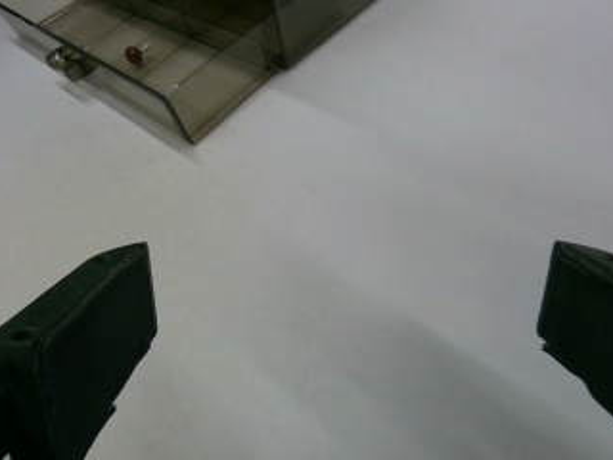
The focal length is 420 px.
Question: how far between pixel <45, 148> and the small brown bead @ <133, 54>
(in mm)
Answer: ~83 mm

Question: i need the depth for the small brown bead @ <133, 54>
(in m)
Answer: ~0.268 m

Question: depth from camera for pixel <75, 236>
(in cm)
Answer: ~19.3 cm

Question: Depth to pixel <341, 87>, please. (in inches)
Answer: ~8.9 in

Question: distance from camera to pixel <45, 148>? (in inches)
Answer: ~9.3 in

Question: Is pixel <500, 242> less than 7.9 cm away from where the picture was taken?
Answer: nope

